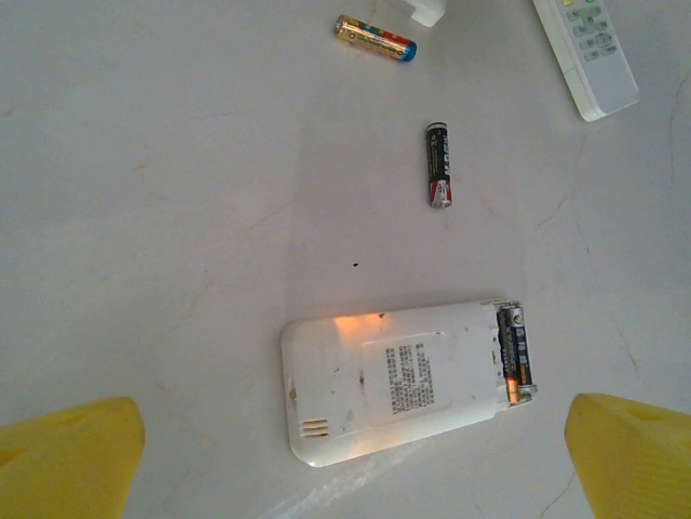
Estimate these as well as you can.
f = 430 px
Operator: Estimate how far point (390, 390) lies from point (338, 383) in the physical scene. (Unit: cm) Just the number.
Robot: 2.3
Operator: Checking: how far is point (569, 345) from my camera right now? (Unit: cm) Just the number.
Robot: 24.1
Operator: Please tell me the depth of point (49, 104) as seen from the camera. (Unit: cm) Just the number.
Robot: 14.6
Operator: how far away is point (495, 394) from the camera in this shot
(Unit: cm) Just the number.
Robot: 18.9
Operator: Tell me how far into the scene point (364, 253) sits, measured from the camera. (Unit: cm) Just the number.
Robot: 19.1
